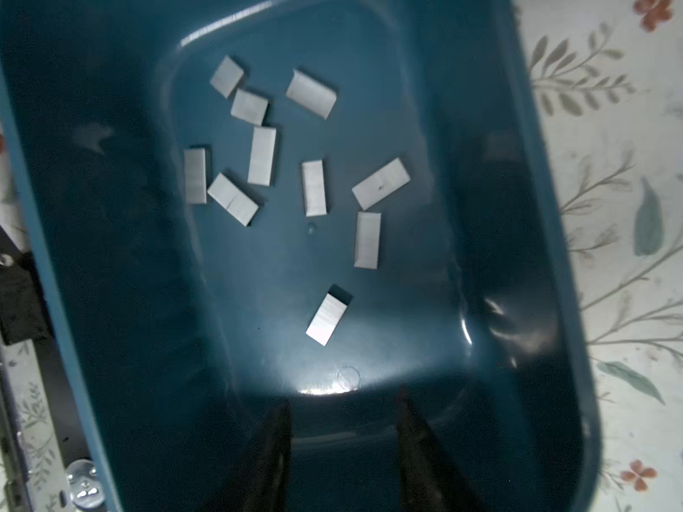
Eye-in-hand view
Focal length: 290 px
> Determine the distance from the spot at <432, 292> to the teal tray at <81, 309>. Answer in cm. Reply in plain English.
14.7 centimetres or so.
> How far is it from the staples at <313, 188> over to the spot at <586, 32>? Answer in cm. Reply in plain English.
About 14.6 centimetres apart.
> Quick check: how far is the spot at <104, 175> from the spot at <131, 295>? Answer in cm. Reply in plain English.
It comes to 5.0 centimetres.
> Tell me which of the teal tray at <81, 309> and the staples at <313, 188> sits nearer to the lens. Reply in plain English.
Looks like the teal tray.
